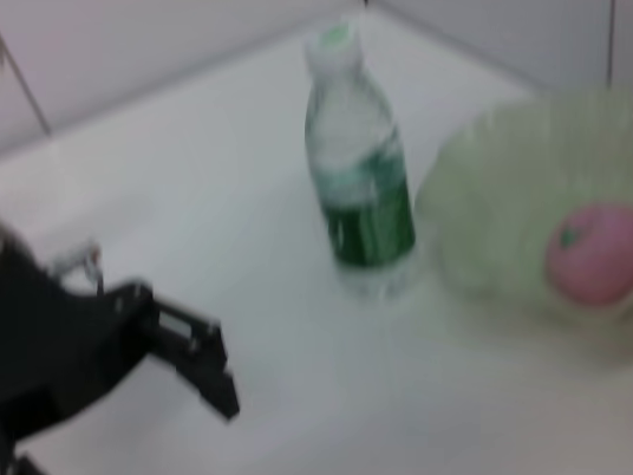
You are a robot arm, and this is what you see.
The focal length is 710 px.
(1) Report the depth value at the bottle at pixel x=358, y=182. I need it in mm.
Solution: About 429 millimetres.
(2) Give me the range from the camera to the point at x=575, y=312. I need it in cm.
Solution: 40.4 centimetres or so.
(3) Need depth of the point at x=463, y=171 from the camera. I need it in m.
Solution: About 0.510 metres.
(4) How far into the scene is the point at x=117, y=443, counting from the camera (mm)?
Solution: Estimated at 449 millimetres.
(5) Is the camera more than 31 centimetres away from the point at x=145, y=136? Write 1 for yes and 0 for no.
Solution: 1
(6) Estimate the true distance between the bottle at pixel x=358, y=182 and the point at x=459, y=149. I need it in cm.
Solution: Best guess: 12.0 centimetres.
